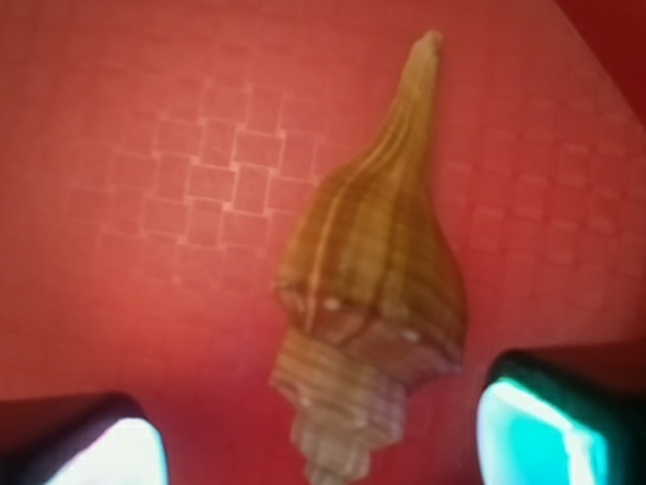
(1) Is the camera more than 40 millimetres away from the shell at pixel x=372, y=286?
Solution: Yes.
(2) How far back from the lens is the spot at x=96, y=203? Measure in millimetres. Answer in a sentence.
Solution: From the viewpoint of this photo, the spot at x=96, y=203 is 87 millimetres away.
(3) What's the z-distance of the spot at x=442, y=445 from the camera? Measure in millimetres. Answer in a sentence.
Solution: The spot at x=442, y=445 lies at roughly 86 millimetres from the camera.
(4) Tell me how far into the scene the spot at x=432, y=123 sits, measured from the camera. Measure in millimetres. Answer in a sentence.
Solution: The z-distance from the camera to the spot at x=432, y=123 is 81 millimetres.
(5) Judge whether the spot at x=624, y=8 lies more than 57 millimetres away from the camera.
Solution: Yes.
